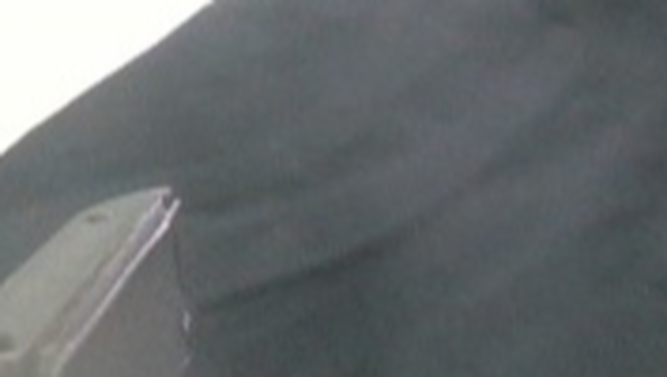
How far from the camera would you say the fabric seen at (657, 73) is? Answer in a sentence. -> It's 200 mm away.
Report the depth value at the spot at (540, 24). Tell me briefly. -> Maybe 222 mm.
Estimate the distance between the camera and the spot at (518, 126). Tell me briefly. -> Close to 199 mm.
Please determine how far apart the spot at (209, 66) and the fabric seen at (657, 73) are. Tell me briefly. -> Estimated: 125 mm.
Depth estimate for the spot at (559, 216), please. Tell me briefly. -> Maybe 179 mm.
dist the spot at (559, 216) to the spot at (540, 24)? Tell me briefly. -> 68 mm or so.
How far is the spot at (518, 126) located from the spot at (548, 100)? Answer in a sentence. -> That's roughly 11 mm.
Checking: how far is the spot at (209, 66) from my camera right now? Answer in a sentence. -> It's 243 mm away.
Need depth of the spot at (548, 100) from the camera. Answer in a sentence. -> It's about 203 mm away.
